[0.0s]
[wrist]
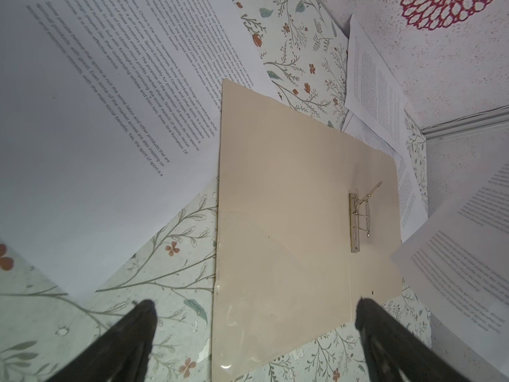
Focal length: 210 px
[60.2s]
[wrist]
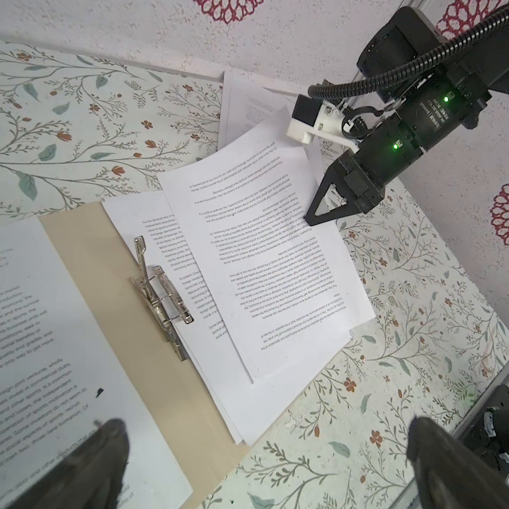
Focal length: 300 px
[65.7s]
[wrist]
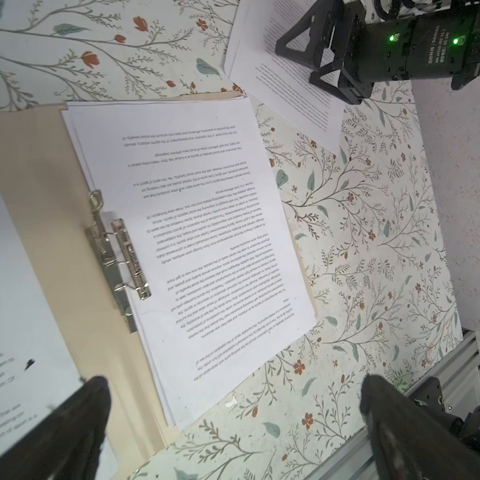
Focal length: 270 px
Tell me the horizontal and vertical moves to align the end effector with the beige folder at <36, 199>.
0.17 meters to the left, 0.01 meters up
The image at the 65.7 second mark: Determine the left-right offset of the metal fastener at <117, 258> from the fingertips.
0.11 meters to the left
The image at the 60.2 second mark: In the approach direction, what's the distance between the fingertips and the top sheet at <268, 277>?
Approx. 0.30 meters
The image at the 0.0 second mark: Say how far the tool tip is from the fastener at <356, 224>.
Approx. 0.35 meters
